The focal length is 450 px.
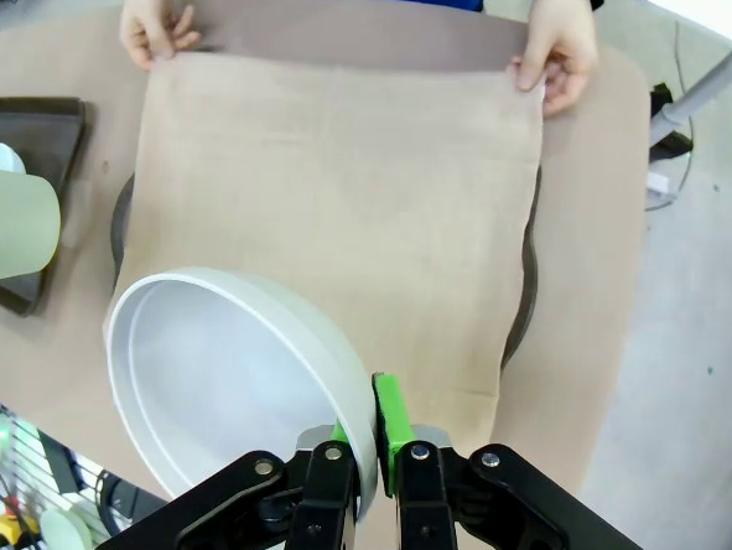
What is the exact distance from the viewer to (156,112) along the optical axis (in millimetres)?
429

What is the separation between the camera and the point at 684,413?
3.795ft

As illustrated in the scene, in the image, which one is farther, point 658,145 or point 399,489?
point 658,145

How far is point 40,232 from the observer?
0.229m

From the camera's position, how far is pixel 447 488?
10.1cm

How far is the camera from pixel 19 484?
25.12 inches

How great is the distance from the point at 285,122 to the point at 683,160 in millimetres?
1379

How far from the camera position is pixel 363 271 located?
0.402m

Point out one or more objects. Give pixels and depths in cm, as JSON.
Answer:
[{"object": "mat", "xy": [336, 185], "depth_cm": 41.4}]

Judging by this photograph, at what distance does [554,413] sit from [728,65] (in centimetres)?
66.3

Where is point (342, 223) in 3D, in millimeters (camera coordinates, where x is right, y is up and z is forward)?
(-22, 47, 409)

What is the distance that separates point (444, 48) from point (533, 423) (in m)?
0.374

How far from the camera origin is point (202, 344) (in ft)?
0.543

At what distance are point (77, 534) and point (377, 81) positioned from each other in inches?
32.07

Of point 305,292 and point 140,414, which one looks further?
point 305,292

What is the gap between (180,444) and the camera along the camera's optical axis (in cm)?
17.2

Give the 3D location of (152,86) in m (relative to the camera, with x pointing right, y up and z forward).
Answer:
(-0.239, 0.213, 0.437)

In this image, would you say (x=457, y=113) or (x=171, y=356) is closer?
(x=171, y=356)
